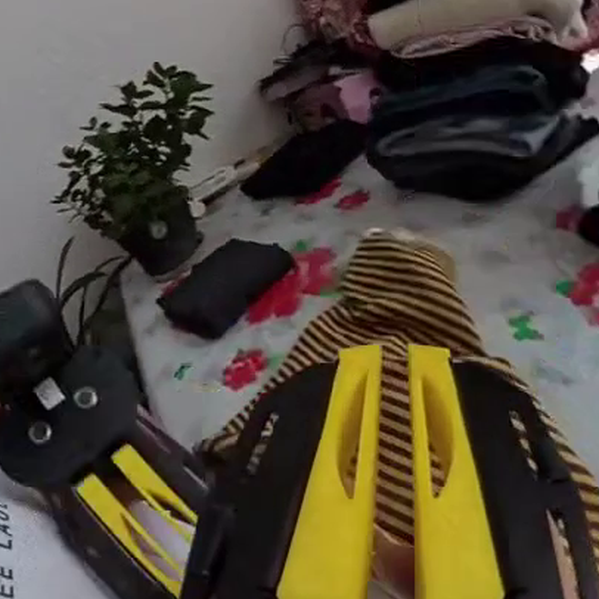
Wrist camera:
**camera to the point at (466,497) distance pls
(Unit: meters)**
Approximately 0.066 m.

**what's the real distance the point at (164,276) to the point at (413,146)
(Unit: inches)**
It's about 26.4 in.

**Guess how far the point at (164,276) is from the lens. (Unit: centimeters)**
About 104.3 cm from the camera.

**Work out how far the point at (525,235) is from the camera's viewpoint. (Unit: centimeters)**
58.2 cm.

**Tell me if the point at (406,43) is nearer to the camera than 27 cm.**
No.

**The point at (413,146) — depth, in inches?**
Close to 28.2 in.

